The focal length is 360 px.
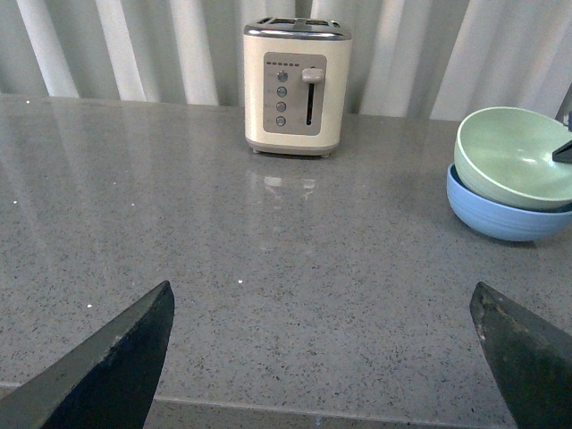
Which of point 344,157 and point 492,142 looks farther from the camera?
point 344,157

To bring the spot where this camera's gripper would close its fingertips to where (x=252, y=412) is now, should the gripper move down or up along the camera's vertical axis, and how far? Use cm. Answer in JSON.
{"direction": "down", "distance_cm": 9.9}

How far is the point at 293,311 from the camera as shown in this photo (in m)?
0.292

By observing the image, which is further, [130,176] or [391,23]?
[391,23]

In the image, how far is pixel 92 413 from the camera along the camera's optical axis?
0.065 m

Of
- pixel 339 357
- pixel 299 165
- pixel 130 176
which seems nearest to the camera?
pixel 339 357

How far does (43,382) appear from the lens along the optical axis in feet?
0.207

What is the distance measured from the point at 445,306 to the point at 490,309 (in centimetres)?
23.2

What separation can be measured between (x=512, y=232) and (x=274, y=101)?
337 millimetres

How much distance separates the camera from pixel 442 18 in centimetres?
68.4

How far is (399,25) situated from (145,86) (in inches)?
21.56

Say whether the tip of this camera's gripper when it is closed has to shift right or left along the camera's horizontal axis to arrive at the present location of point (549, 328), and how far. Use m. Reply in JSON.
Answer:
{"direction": "right", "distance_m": 0.050}

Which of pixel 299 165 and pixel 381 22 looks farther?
pixel 381 22

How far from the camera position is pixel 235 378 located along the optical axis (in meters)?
0.238

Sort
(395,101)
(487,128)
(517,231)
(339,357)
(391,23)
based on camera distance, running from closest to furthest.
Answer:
(339,357) → (517,231) → (487,128) → (391,23) → (395,101)

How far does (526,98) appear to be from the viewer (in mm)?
747

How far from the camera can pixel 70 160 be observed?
53.8 cm

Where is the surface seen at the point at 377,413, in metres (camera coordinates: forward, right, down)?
(0.221, 0.057, 0.121)

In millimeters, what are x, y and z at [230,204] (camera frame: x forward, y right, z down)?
(439, -68, -19)

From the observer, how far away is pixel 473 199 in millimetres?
357

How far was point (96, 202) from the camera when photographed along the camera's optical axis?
1.421 feet

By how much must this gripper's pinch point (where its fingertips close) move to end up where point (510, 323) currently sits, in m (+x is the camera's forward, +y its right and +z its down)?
(-0.018, 0.044, 0.003)

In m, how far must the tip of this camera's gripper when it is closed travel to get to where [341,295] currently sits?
0.216

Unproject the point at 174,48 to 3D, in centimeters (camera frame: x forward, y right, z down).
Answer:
(76.1, -23.8, -36.7)

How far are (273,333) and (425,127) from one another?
62.5 cm

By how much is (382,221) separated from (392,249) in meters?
0.057

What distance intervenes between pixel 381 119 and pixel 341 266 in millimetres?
537
